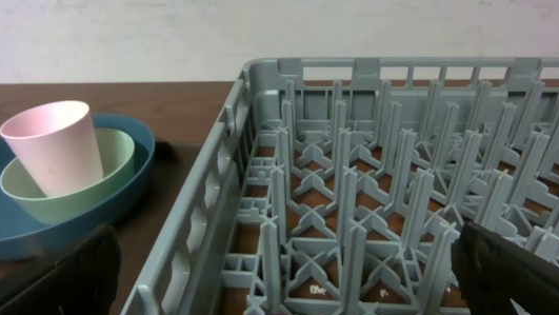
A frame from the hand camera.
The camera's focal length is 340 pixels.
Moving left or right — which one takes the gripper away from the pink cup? right
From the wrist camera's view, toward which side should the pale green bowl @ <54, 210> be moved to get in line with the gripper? right
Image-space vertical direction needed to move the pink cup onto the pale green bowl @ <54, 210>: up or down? down
